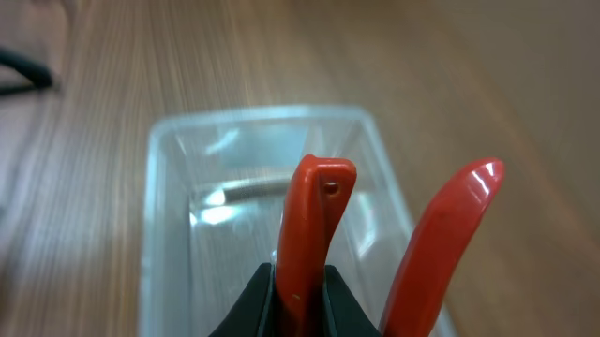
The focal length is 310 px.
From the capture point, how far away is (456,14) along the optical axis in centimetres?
54.3

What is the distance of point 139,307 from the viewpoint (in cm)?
25.7

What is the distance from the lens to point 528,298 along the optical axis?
315mm

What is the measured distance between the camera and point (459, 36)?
20.29 inches

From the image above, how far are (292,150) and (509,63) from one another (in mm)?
432

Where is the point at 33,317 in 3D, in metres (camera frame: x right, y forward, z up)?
(-0.212, 0.243, -0.121)

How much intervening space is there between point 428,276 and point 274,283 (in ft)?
0.14

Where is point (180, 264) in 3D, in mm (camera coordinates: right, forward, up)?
(-108, 280, -90)

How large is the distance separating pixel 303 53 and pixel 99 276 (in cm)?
36.2

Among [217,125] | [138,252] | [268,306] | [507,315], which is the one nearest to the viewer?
[268,306]

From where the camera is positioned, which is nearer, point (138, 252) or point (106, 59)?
point (138, 252)

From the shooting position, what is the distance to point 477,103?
1.460 ft

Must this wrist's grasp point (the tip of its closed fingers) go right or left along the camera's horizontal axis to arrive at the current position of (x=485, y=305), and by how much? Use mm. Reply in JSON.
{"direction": "right", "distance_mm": 190}

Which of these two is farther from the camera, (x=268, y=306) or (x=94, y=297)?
(x=94, y=297)

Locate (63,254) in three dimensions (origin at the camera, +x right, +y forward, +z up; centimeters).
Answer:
(-20.8, 26.8, -7.7)

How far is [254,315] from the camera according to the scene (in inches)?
2.47

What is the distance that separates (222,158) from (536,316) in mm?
359

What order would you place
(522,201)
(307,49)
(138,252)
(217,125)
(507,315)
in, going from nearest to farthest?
(217,125) < (138,252) < (507,315) < (522,201) < (307,49)

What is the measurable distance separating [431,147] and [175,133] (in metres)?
0.31

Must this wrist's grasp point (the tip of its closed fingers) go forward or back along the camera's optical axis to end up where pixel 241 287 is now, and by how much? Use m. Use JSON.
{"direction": "forward", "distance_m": 0.182}

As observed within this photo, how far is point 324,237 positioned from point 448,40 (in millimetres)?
544

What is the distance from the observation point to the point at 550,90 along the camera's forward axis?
0.48m

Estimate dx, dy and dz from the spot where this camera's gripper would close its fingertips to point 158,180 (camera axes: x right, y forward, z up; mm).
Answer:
(-101, 126, 25)

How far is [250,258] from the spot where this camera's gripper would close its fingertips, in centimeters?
20.8

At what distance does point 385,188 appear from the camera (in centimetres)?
24.6

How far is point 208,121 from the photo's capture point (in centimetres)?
24.7
